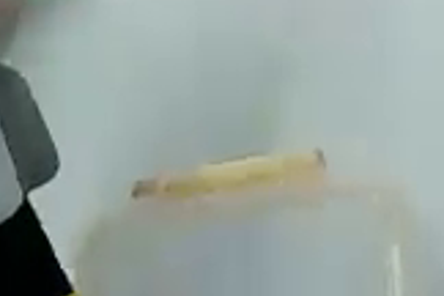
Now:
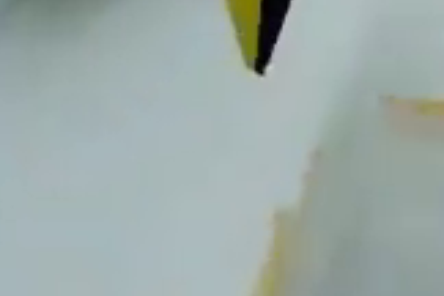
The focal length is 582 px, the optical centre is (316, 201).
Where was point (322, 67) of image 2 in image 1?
[147, 129]
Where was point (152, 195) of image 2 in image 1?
out of view
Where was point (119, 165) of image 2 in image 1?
out of view
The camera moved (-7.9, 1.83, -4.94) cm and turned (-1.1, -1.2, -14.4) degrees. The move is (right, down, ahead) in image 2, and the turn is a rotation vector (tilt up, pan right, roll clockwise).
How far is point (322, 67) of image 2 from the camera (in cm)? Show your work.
Same point in image 1: (147, 129)
Lens distortion: too large to triangulate
Estimated depth ~ 36.7 cm
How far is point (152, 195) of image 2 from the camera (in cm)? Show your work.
Same point in image 1: out of view, so can't triangulate
Estimated depth ~ 32.9 cm
